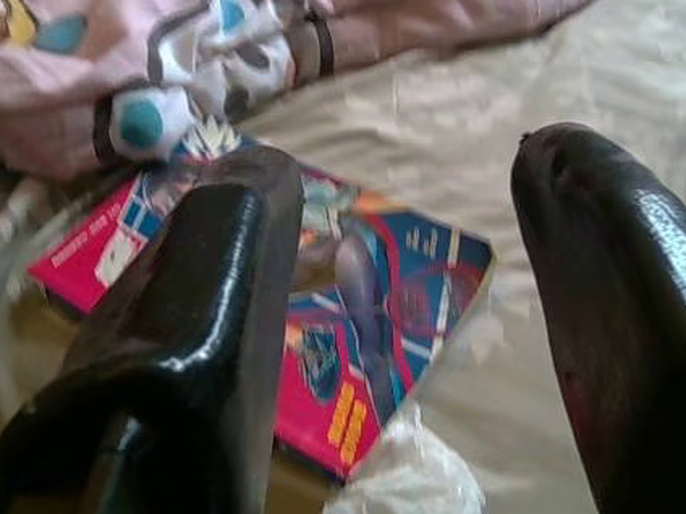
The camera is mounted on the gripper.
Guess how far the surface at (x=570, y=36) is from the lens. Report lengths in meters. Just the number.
0.521
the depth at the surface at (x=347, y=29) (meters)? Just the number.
0.479
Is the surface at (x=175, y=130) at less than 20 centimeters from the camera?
No.
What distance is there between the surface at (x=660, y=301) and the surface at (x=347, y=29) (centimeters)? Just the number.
45.6
